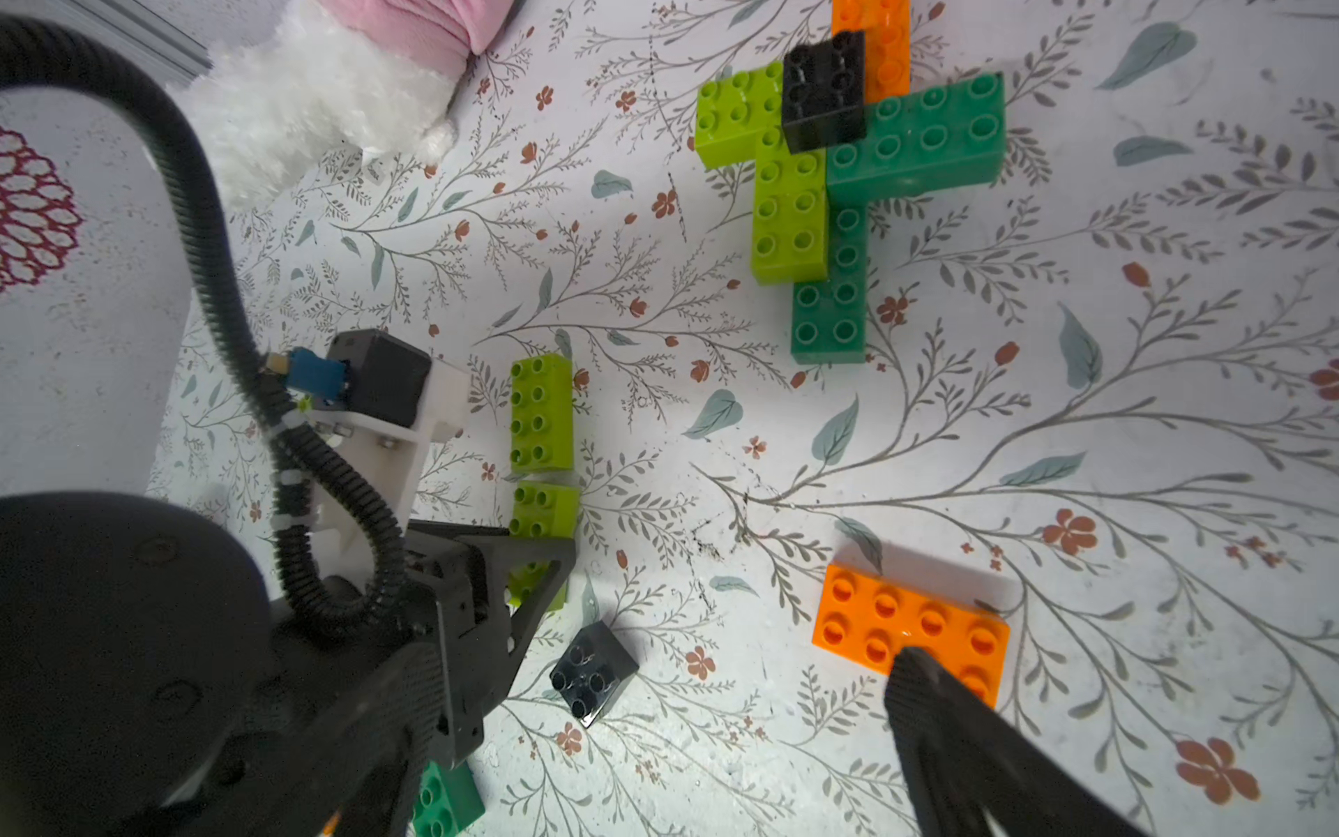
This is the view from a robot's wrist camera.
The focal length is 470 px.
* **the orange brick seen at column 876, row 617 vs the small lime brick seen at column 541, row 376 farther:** The small lime brick.
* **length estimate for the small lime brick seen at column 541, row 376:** 0.065 meters.
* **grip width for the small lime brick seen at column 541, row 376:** 0.036 meters.
